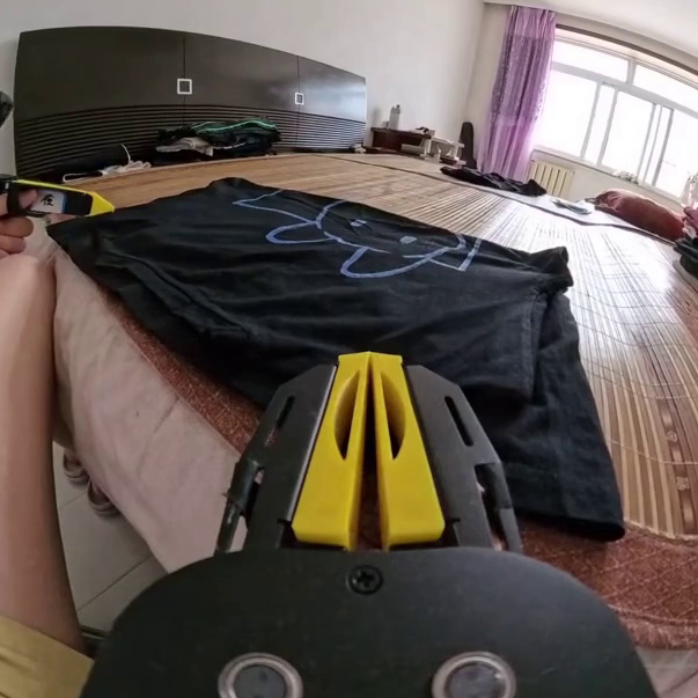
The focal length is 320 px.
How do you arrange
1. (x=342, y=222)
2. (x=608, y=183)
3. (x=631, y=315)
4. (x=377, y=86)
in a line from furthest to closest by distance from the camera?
1. (x=608, y=183)
2. (x=377, y=86)
3. (x=342, y=222)
4. (x=631, y=315)

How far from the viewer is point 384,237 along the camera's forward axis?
1.768 ft

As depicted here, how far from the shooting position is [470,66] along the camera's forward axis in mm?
3703

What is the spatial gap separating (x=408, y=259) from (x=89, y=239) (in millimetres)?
493

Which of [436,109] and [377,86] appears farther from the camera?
[436,109]

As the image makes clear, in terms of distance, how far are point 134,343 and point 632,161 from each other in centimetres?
579.8

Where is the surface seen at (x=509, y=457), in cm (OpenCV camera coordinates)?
(10.3, 7.2, 19.0)

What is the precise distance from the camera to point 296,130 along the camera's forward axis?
206.7 centimetres

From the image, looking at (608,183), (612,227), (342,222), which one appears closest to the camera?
(342,222)

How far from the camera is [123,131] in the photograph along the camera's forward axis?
1172mm

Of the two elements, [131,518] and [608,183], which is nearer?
[131,518]

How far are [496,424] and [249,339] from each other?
0.20 meters

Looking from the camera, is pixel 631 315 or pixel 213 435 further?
pixel 631 315

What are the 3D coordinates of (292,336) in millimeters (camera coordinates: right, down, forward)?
(-51, -11, 289)

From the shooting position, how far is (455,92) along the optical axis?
12.183 ft

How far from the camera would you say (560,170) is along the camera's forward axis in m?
3.71

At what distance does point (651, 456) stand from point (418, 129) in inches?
149.64

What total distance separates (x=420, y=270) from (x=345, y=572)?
42.2 centimetres

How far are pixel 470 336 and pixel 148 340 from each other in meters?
0.31

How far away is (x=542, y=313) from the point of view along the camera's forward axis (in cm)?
35.2

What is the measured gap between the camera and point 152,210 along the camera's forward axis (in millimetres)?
525

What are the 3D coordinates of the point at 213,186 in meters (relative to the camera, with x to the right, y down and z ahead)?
(-0.337, -0.386, 0.696)

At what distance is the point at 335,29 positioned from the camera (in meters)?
1.86
